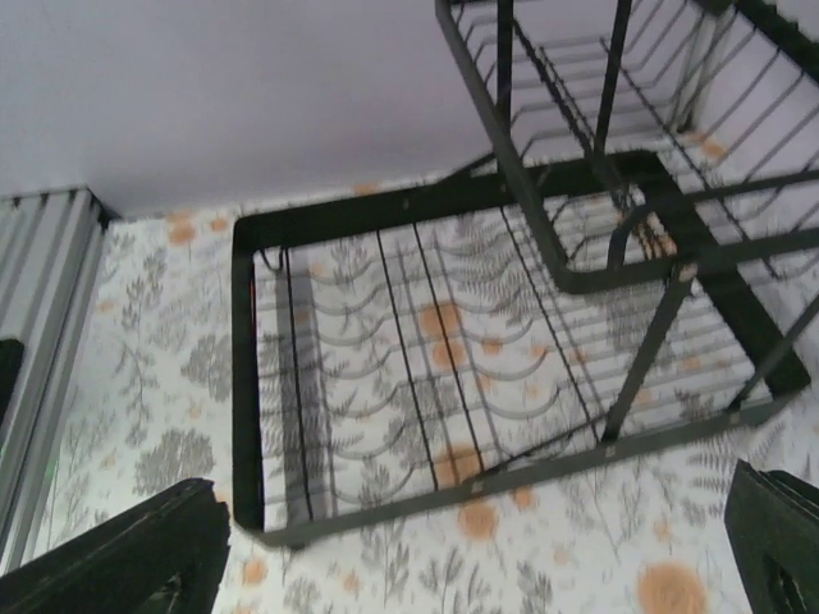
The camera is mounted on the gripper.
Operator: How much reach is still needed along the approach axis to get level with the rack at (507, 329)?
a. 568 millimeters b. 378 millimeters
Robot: b. 378 millimeters
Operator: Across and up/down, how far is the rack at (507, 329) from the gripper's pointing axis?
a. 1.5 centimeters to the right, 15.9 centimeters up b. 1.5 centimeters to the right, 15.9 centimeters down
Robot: b. 1.5 centimeters to the right, 15.9 centimeters down
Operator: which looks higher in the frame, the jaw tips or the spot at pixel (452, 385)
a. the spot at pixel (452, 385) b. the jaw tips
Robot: a. the spot at pixel (452, 385)
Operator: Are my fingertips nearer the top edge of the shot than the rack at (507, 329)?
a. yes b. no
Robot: b. no
